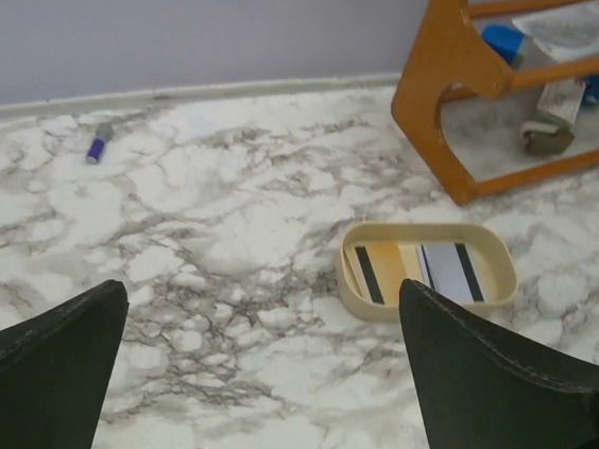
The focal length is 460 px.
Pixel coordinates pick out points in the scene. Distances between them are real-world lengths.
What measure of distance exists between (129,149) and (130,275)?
18.3cm

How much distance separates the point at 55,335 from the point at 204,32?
578 mm

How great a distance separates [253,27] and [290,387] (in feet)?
1.506

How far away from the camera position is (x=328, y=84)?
2.301 ft

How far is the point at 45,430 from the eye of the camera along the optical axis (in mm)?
94

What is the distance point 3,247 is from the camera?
18.78 inches

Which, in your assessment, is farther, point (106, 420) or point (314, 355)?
point (314, 355)

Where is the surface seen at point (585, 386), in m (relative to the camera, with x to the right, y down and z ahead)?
(0.041, 0.023, 0.066)

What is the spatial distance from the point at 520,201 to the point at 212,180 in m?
0.402

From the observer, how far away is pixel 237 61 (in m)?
0.651

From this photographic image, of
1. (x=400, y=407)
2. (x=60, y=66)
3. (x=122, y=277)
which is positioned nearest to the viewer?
(x=400, y=407)

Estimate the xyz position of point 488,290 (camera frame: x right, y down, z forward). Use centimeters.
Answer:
(20.9, 7.3, 51.4)

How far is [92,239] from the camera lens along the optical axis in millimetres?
497

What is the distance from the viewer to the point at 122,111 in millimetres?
614

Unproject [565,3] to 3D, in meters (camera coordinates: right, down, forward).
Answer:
(0.345, -0.287, 0.608)

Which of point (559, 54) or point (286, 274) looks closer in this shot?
point (286, 274)

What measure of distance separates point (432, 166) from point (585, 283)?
0.230 meters

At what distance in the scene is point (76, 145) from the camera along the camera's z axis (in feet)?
1.873

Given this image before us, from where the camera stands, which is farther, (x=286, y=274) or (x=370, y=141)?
(x=370, y=141)

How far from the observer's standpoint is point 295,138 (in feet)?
2.056

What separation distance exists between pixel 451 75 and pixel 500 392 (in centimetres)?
52.0

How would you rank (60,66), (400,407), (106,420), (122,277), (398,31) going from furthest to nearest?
(398,31)
(60,66)
(122,277)
(400,407)
(106,420)

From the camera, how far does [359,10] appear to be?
636 mm
